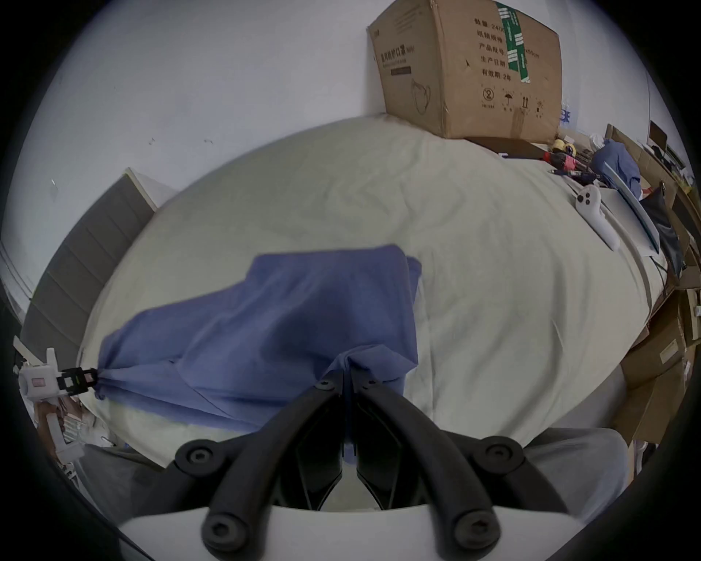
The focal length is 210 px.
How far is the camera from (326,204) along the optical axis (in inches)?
12.58

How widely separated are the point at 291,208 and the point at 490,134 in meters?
0.618

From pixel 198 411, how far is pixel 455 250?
1.100 feet

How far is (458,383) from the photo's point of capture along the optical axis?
0.138m

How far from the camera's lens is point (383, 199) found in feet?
0.973

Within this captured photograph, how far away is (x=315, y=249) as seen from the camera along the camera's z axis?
0.258 meters

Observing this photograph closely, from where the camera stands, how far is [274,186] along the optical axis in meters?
0.422

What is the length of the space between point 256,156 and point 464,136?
0.782 meters

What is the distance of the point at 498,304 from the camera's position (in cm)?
16.7

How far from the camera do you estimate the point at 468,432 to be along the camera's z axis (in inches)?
4.45

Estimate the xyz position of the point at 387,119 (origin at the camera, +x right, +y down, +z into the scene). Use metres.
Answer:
(0.151, -0.667, 0.681)

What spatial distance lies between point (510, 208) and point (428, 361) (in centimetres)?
26.1

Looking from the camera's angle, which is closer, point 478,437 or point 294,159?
point 478,437

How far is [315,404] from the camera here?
7.2 centimetres

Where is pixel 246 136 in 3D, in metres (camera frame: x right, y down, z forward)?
(-0.536, -0.743, 0.812)

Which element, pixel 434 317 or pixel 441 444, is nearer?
pixel 441 444

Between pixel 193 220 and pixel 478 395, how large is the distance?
0.685 m

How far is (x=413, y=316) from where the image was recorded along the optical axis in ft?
0.595

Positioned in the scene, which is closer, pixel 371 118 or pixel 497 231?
pixel 497 231

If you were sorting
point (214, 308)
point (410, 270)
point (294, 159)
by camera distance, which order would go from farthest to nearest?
1. point (294, 159)
2. point (214, 308)
3. point (410, 270)

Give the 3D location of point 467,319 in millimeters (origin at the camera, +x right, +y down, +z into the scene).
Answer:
(106, 35, 167)

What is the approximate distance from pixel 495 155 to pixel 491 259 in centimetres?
36.0

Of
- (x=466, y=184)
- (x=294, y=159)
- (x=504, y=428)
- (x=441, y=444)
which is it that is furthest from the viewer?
(x=294, y=159)
